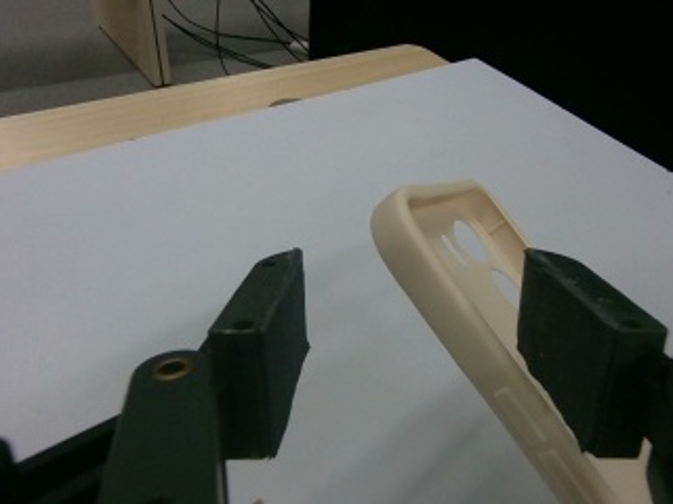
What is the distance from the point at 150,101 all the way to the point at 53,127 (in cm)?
7.9

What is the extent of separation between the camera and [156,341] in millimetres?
228

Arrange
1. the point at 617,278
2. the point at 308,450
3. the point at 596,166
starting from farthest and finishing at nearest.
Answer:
the point at 596,166 > the point at 617,278 > the point at 308,450

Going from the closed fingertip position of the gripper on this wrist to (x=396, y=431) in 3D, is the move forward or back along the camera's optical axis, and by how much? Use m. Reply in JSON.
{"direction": "forward", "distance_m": 0.099}

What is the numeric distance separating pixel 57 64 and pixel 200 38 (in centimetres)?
52.3

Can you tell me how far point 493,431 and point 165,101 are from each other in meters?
0.376

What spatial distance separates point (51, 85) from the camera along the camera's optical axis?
1.594 metres

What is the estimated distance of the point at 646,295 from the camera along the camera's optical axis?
29.3 centimetres

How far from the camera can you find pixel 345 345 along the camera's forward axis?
0.240 metres

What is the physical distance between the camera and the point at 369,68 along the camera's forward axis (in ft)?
1.721

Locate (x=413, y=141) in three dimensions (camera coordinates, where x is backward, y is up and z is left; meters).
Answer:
(-0.386, 0.095, -0.066)

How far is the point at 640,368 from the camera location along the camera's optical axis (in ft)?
0.228

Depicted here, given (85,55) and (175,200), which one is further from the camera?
(85,55)

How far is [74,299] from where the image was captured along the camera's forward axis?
0.240 metres

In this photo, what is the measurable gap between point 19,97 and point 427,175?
5.376ft

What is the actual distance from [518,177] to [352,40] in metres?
1.202

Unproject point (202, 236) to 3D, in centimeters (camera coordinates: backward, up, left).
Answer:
(-28.1, 1.0, 7.9)

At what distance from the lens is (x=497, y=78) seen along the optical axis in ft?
1.638

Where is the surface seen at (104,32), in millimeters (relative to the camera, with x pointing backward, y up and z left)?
(-1904, 887, 931)

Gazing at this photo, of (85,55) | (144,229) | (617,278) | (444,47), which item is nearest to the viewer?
(144,229)

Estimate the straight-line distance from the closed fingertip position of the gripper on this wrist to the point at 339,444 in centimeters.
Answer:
12.3

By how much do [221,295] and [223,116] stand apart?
0.717 ft

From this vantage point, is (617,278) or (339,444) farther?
(617,278)

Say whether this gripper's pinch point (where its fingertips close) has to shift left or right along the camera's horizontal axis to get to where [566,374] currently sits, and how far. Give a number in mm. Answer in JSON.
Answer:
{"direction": "right", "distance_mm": 23}

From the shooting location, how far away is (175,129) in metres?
0.355

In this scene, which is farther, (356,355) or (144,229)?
(144,229)

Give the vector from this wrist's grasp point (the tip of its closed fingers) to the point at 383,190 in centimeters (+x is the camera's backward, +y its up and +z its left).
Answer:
(-22.5, 5.2, -1.6)
